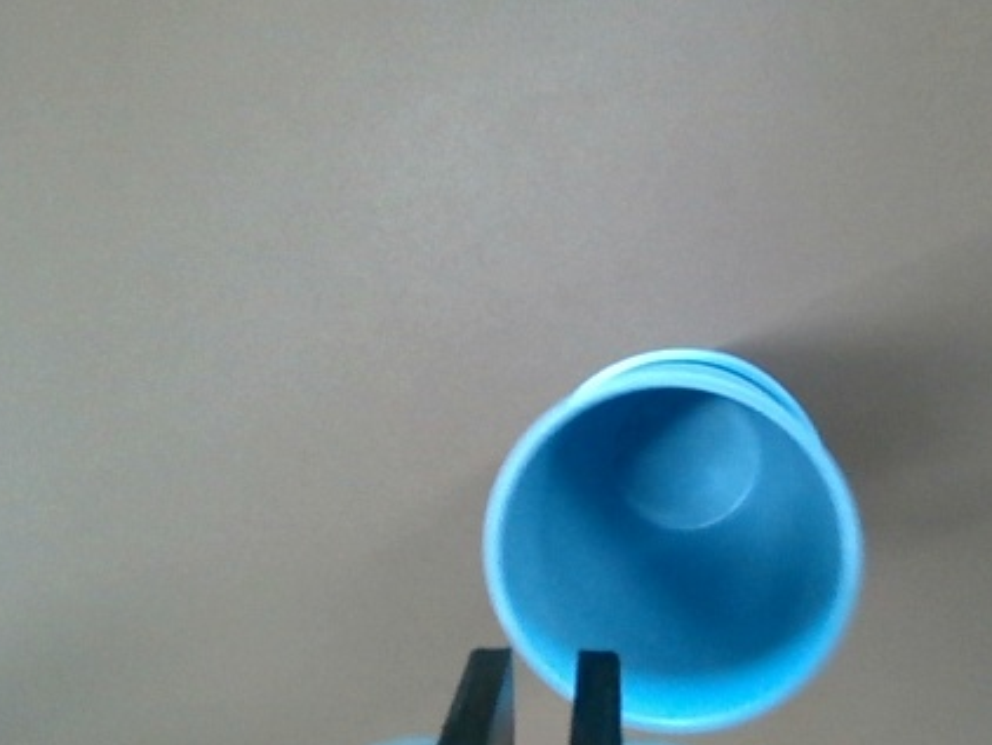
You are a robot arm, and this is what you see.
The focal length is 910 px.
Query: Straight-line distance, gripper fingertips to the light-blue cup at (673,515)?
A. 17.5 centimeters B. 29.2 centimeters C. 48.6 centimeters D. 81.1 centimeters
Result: A
